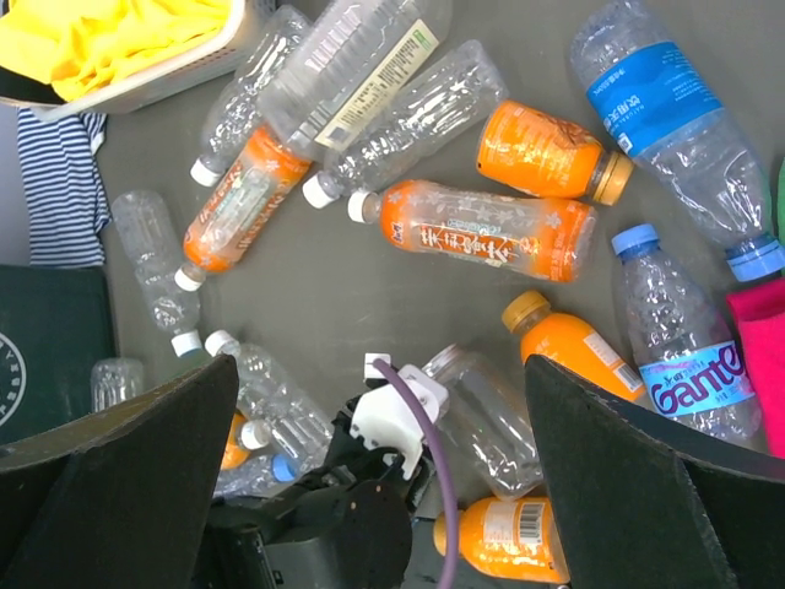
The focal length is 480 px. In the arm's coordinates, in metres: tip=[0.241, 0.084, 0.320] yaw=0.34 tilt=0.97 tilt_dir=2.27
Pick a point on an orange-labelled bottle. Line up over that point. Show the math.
Orange-labelled bottle: at (508, 536)
Where the gripper would land: (533, 326)
Gap right in the image: about -0.017 m
Gap up in the image: about -0.170 m
Image right, in the arm's axes = (cos(yaw), sin(yaw)) = (cos(0.34), sin(0.34)) = (0.943, 0.333)
Image up, in the arm's axes = (-sin(yaw), cos(yaw)) = (-0.333, 0.943)
Move = gap right * image right + gap up * image up = -0.017 * (0.943, 0.333) + (-0.170) * (-0.333, 0.943) = (0.041, -0.166) m
New position = tip + move = (0.241, 0.084) + (0.041, -0.166) = (0.282, -0.082) m
Distance to move = sqrt(0.041^2 + (-0.166)^2) = 0.171 m
Already lined up (within 0.02 m)? 0.171 >= 0.02, so no
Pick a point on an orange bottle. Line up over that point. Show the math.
Orange bottle: at (535, 152)
Where the gripper would land: (533, 326)
Gap right in the image: about 0.006 m
Gap up in the image: about 0.134 m
Image right, in the arm's axes = (cos(yaw), sin(yaw)) = (cos(0.34), sin(0.34)) = (0.943, 0.333)
Image up, in the arm's axes = (-sin(yaw), cos(yaw)) = (-0.333, 0.943)
Move = gap right * image right + gap up * image up = 0.006 * (0.943, 0.333) + 0.134 * (-0.333, 0.943) = (-0.039, 0.128) m
New position = tip + move = (0.241, 0.084) + (-0.039, 0.128) = (0.202, 0.212) m
Distance to move = sqrt((-0.039)^2 + 0.128^2) = 0.134 m
Already lined up (within 0.02 m)? 0.134 >= 0.02, so no
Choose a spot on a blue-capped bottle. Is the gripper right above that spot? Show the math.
Blue-capped bottle: at (685, 352)
Where the gripper would land: (533, 326)
Gap right in the image: about 0.106 m
Gap up in the image: about -0.015 m
Image right, in the arm's axes = (cos(yaw), sin(yaw)) = (cos(0.34), sin(0.34)) = (0.943, 0.333)
Image up, in the arm's axes = (-sin(yaw), cos(yaw)) = (-0.333, 0.943)
Move = gap right * image right + gap up * image up = 0.106 * (0.943, 0.333) + (-0.015) * (-0.333, 0.943) = (0.105, 0.021) m
New position = tip + move = (0.241, 0.084) + (0.105, 0.021) = (0.346, 0.105) m
Distance to move = sqrt(0.105^2 + 0.021^2) = 0.107 m
Lined up (within 0.02 m)? 0.107 >= 0.02, so no
